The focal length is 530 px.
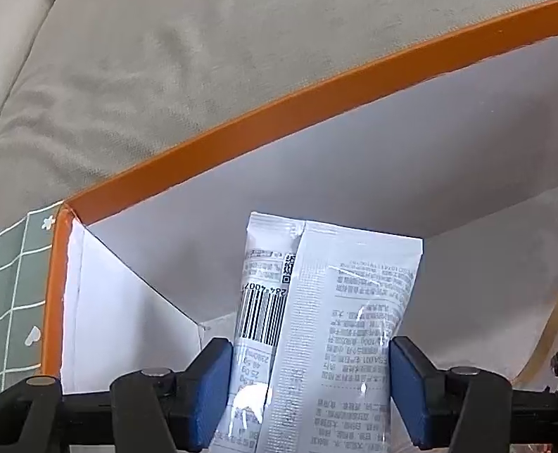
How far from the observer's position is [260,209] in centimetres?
21.5

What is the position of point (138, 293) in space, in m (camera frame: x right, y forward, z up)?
(-0.064, 0.233, -0.030)

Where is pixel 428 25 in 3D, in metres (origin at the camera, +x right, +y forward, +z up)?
(0.109, 0.359, 0.149)

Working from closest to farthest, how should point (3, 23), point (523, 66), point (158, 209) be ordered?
1. point (523, 66)
2. point (158, 209)
3. point (3, 23)

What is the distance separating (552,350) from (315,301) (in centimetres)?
10.7

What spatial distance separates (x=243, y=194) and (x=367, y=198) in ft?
0.176

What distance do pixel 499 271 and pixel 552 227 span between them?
1.41 inches

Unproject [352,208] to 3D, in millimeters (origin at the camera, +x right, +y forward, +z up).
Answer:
(31, 225, 8)

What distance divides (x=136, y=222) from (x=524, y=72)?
165 mm

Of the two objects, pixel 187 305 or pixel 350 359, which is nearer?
pixel 350 359

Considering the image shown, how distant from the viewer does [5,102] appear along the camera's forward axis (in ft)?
1.967

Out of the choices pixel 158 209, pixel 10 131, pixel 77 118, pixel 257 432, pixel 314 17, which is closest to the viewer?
pixel 257 432

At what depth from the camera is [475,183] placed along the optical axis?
22.6 centimetres

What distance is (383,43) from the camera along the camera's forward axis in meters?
0.365

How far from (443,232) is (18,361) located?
0.285m

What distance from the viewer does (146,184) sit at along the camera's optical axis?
195 mm

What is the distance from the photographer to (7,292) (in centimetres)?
36.7

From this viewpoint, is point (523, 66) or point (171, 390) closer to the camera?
point (171, 390)

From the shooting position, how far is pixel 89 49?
1.727ft

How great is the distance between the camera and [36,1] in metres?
0.775

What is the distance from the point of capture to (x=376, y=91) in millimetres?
180

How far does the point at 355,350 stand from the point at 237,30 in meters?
0.358

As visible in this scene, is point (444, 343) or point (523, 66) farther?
point (444, 343)
